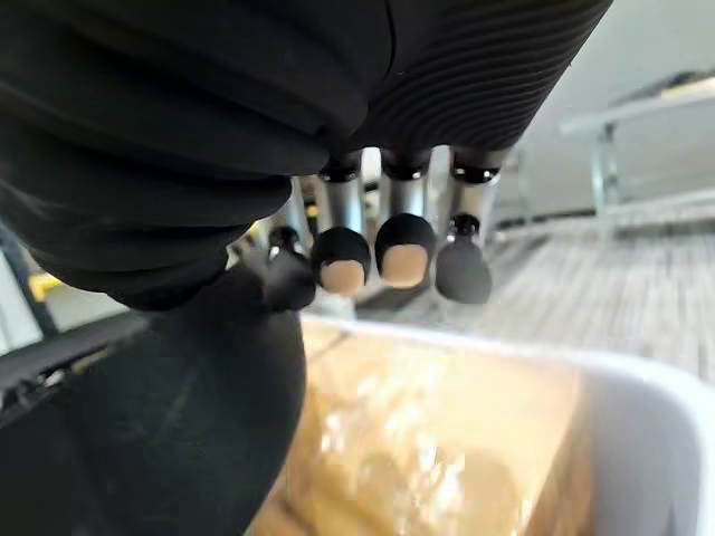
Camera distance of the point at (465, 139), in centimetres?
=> 9.0 cm.
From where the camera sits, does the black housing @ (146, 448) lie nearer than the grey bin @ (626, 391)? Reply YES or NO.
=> YES.
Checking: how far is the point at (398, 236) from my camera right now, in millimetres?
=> 115 mm.
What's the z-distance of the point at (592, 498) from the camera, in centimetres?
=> 14.2 cm.
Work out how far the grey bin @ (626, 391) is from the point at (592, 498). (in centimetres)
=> 4.8 cm.
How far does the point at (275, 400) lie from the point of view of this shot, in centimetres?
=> 9.4 cm.
